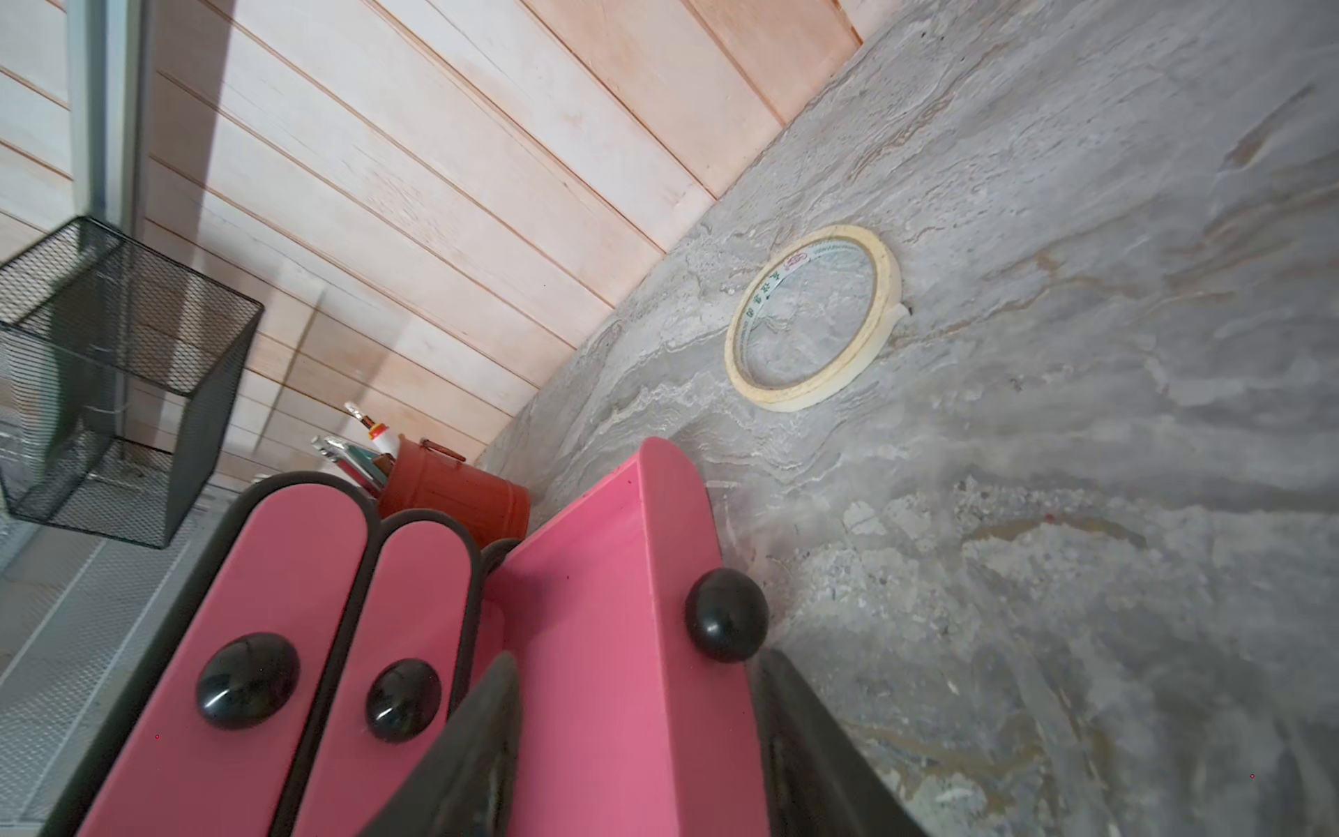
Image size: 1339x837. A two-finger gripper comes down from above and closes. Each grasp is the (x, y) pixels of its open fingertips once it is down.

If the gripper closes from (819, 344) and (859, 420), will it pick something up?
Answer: Yes

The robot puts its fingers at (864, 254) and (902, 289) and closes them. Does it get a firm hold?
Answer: No

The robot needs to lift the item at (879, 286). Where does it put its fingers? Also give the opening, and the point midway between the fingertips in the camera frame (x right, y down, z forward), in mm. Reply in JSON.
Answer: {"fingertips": [[843, 276], [894, 218]], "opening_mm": 31, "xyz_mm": [108, -74, 223]}

